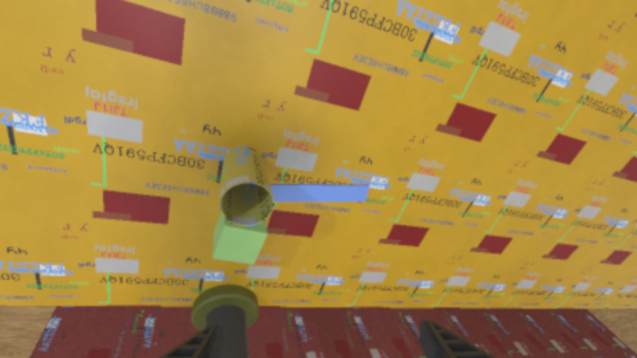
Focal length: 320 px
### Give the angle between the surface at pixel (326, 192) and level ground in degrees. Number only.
2

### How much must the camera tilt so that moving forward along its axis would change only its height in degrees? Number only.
33

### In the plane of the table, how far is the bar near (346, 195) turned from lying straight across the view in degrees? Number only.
9

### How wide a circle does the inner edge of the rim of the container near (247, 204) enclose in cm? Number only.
4

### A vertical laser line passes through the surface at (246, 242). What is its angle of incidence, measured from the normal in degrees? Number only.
0

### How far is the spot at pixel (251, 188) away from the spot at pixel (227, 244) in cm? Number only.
7

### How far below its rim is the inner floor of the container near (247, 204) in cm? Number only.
7

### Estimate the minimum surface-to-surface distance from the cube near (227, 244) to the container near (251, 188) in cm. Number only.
3

